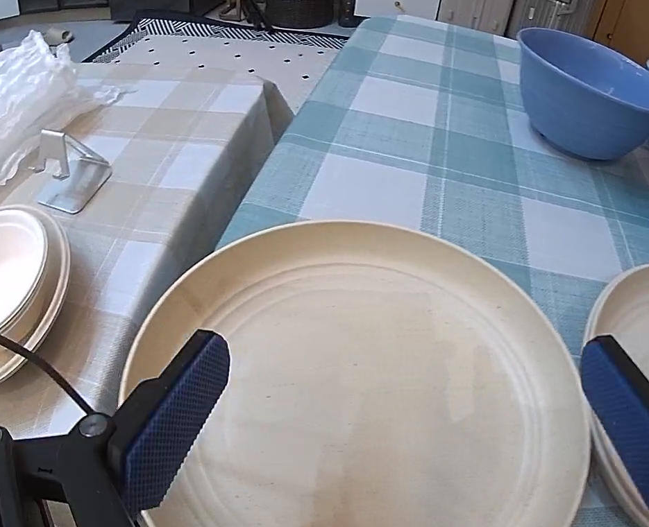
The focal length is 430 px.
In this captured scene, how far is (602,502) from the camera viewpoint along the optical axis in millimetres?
173

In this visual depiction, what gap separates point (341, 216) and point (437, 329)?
0.380ft

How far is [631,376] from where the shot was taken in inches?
2.98

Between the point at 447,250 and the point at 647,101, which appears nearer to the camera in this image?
the point at 447,250

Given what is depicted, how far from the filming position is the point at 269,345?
238 millimetres

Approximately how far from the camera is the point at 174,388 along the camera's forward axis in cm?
8.9

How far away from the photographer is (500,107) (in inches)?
17.62

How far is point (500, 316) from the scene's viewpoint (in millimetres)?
237

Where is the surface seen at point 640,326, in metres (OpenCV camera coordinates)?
(0.210, 0.051, 0.230)

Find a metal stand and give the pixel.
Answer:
(69,174)

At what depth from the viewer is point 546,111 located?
0.353 meters

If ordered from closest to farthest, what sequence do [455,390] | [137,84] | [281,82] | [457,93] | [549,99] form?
[455,390] < [549,99] < [457,93] < [137,84] < [281,82]

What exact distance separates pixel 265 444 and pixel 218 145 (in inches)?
17.13

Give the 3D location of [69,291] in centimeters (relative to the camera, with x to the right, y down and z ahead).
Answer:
(-26.3, 3.6, 37.9)

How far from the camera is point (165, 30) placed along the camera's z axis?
6.329 ft

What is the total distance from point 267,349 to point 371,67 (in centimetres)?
40.4

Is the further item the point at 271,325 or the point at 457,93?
the point at 457,93

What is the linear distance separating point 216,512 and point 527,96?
0.435 metres
